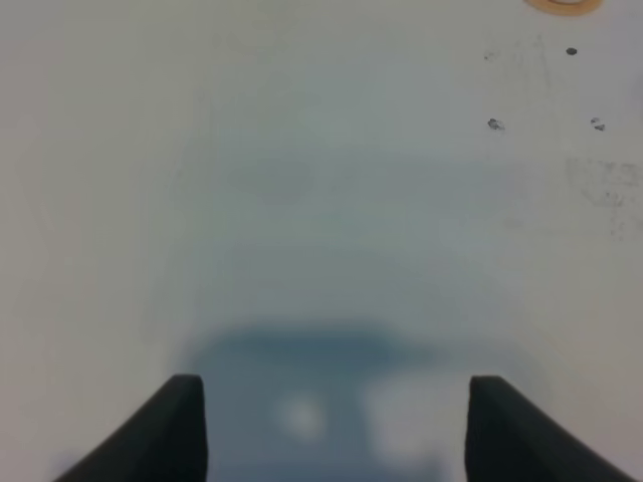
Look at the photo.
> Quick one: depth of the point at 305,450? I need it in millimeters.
292 mm
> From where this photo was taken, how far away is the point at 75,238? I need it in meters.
0.343 m
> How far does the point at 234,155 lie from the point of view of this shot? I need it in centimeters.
38.1 cm
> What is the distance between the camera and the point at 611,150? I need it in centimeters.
40.8 cm
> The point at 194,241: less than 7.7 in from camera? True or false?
false
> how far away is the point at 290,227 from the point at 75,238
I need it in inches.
4.7 in
